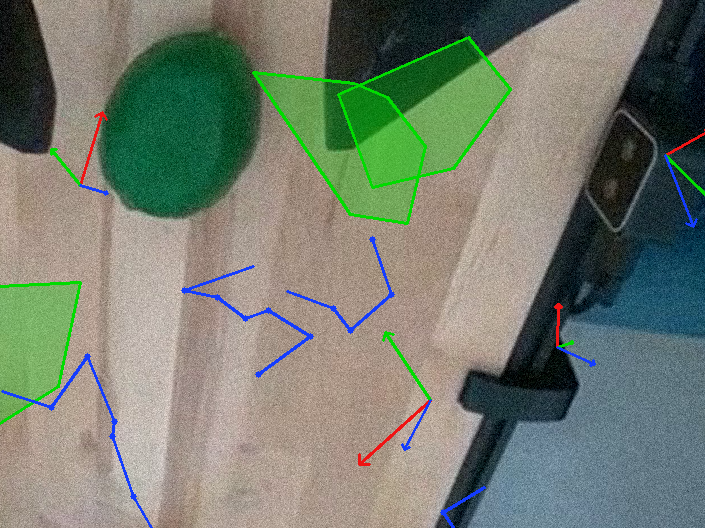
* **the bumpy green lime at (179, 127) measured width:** 3 inches
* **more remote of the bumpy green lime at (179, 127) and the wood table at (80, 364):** The wood table
